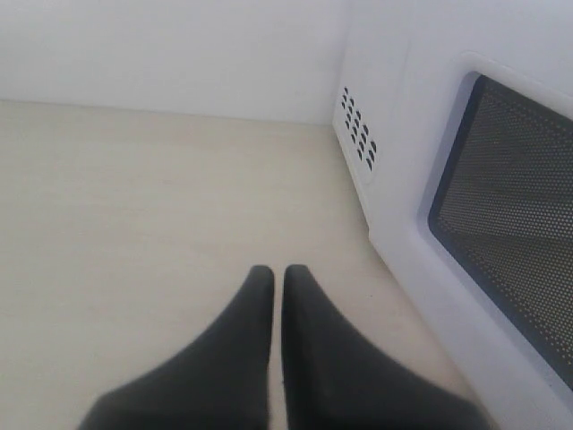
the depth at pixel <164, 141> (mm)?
578 millimetres
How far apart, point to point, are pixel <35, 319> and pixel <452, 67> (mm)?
349 millimetres
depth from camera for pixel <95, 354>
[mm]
305 millimetres
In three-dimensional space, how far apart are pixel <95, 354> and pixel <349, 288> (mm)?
205 millimetres
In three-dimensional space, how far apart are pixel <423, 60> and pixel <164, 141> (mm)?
357 millimetres
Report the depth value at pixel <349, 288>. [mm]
385 millimetres
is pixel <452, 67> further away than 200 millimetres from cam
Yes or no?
yes
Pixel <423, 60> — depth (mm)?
340 millimetres
